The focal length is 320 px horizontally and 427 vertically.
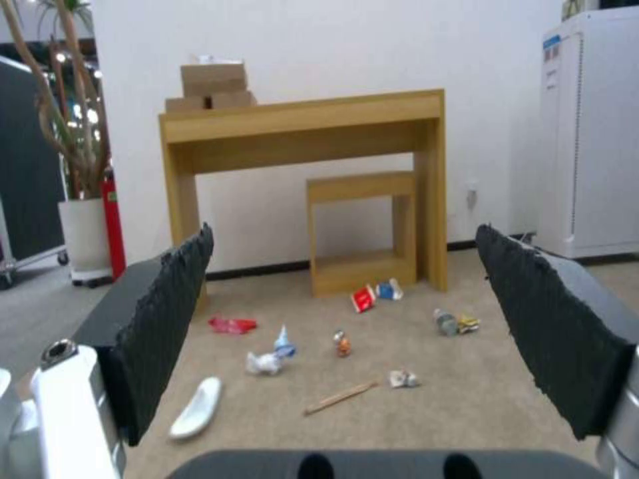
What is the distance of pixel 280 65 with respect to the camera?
2.050m

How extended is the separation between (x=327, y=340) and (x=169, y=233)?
1.335 metres

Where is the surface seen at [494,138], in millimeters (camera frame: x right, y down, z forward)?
(1207, -523, 2213)

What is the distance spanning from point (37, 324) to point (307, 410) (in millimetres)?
1714

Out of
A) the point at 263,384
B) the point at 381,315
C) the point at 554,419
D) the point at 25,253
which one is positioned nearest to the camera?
the point at 554,419

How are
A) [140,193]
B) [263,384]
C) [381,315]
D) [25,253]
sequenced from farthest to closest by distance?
[25,253] → [140,193] → [381,315] → [263,384]

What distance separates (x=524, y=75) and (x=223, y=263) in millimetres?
2272

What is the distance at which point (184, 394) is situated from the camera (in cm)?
107.4

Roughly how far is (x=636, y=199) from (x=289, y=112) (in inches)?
74.70

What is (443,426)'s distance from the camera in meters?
0.854

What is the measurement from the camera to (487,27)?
83.34 inches

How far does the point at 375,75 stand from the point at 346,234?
81.1 cm

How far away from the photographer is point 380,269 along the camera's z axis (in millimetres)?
1773

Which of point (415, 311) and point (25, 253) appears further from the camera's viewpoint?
point (25, 253)

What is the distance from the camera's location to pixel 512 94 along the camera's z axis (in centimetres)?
218.4

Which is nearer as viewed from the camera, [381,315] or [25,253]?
[381,315]

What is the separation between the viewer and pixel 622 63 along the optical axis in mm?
1626

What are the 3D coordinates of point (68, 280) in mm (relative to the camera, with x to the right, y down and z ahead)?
(-1977, 249, 2486)

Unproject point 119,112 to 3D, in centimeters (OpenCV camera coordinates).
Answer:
(-126.6, -59.3, 200.1)

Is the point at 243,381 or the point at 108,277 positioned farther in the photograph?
the point at 108,277

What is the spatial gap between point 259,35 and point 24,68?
2.134 m

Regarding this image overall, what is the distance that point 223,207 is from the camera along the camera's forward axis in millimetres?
2132

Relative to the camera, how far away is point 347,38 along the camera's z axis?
81.13 inches
